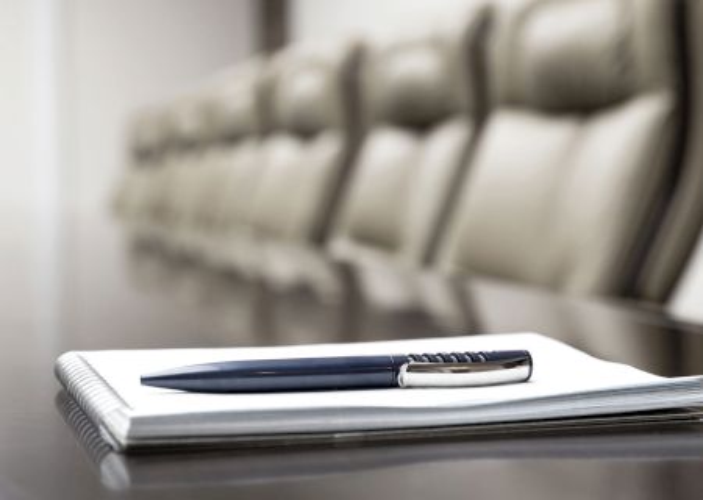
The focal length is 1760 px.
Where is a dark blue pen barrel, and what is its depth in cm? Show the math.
Pixel: (296, 374)
Edges: (152, 383), (405, 361)
Apparent size = sqrt((405 - 152)^2 + (383 - 361)^2) = 254 px
Real size ≈ 8.8 cm
Distance from the camera = focal length * real size / apparent size = 1760 * 8.8 / 254 = 61.0 cm
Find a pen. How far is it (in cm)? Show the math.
Pixel: (350, 372)
Edges: (141, 378), (531, 366)
Apparent size = sqrt((531 - 141)^2 + (378 - 366)^2) = 390 px
Real size ≈ 13.7 cm
Distance from the camera = focal length * real size / apparent size = 1760 * 13.7 / 390 = 61.8 cm
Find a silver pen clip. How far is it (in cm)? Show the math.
Pixel: (467, 372)
Edges: (399, 377), (531, 366)
Apparent size = sqrt((531 - 399)^2 + (377 - 366)^2) = 132 px
Real size ≈ 4.7 cm
Distance from the camera = focal length * real size / apparent size = 1760 * 4.7 / 132 = 62.7 cm
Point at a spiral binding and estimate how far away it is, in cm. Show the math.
Pixel: (86, 386)
Edges: (60, 358), (110, 411)
Apparent size = sqrt((110 - 60)^2 + (411 - 358)^2) = 73 px
Real size ≈ 2.6 cm
Distance from the camera = focal length * real size / apparent size = 1760 * 2.6 / 73 = 62.7 cm
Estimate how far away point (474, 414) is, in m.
0.607
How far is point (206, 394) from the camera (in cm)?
60.4
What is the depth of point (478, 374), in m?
0.628
